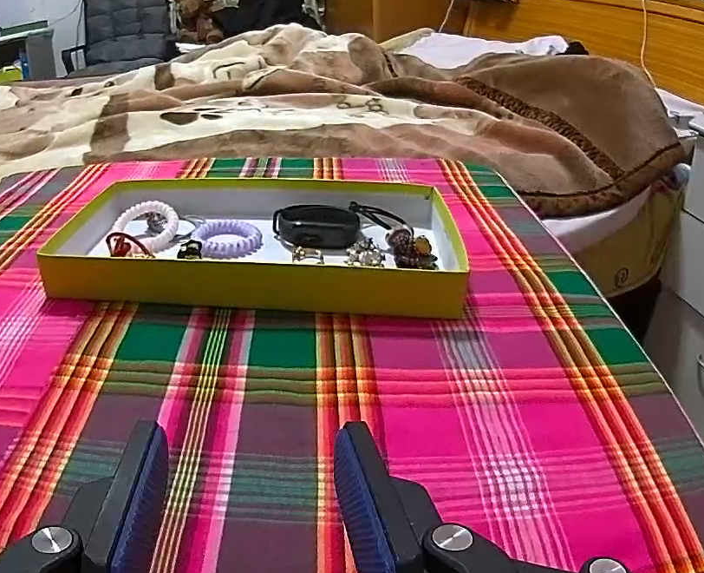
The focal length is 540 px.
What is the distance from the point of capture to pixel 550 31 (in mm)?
1621

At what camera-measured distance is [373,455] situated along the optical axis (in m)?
0.107

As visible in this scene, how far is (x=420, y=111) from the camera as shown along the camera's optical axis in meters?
1.102

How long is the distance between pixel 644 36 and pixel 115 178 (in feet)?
4.646

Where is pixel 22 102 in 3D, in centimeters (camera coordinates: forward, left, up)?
(127.1, 93.3, 55.3)

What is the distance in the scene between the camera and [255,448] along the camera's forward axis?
0.757 ft

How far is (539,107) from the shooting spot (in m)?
0.991

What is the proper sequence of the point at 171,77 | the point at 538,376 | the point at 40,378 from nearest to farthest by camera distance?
the point at 40,378 → the point at 538,376 → the point at 171,77

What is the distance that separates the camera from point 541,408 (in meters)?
0.265

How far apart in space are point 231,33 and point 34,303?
2.352 m

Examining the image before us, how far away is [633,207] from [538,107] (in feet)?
0.982

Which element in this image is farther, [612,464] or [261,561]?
[612,464]

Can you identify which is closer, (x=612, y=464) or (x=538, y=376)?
(x=612, y=464)

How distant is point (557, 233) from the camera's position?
769 millimetres

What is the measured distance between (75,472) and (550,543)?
20.7 cm

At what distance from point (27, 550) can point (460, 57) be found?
174.5 centimetres

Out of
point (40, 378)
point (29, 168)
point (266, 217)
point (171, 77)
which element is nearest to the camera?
point (40, 378)

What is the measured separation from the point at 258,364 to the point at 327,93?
1036 mm

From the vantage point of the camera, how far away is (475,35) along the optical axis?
2067 mm

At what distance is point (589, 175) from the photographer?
81.7cm

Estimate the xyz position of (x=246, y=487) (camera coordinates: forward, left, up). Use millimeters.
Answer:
(210, 42, -85)

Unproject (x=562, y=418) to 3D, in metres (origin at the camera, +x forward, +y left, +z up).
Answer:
(0.258, -0.112, -0.067)

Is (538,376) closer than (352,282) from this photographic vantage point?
Yes
